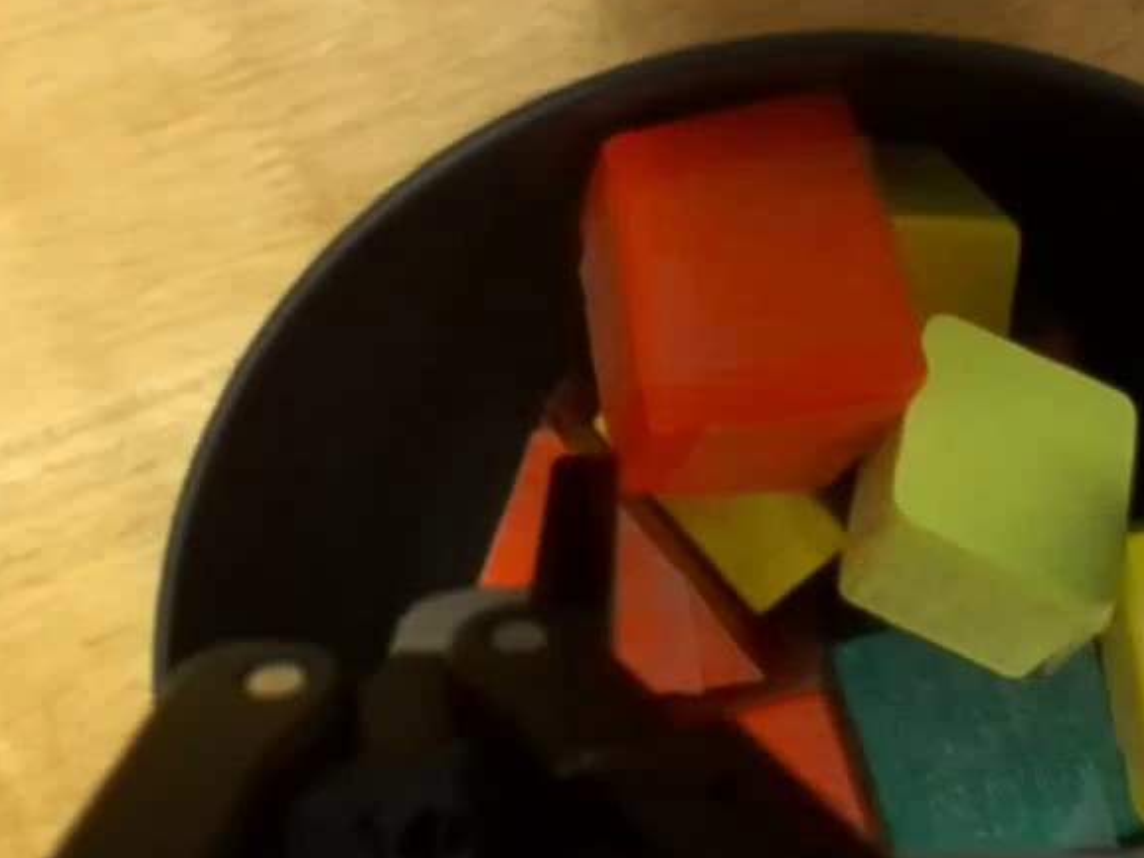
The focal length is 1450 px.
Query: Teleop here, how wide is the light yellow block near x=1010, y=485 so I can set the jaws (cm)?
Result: 3.2 centimetres
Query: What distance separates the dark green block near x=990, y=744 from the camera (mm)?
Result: 208 millimetres
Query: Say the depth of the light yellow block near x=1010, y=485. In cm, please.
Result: 17.4 centimetres
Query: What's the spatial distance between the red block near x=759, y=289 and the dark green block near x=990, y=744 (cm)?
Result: 8.1 centimetres
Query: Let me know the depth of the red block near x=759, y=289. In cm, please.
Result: 16.9 centimetres
